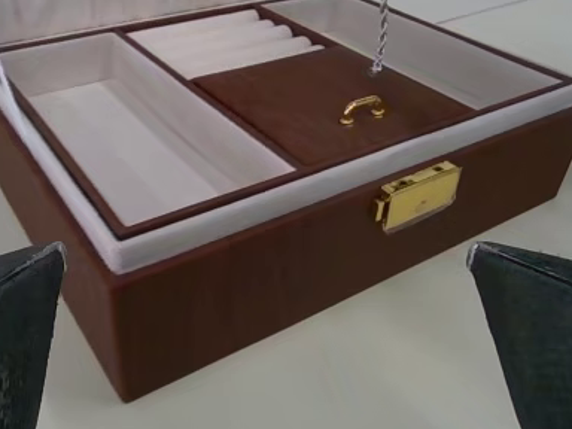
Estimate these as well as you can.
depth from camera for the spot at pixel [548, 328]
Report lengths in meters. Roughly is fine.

0.08 m

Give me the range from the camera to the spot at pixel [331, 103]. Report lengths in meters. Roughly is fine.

0.22 m

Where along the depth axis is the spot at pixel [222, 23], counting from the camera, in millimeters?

302 mm

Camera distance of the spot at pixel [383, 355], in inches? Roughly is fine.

8 in

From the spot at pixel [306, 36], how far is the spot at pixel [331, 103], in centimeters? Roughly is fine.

8 cm

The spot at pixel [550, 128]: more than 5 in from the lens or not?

yes

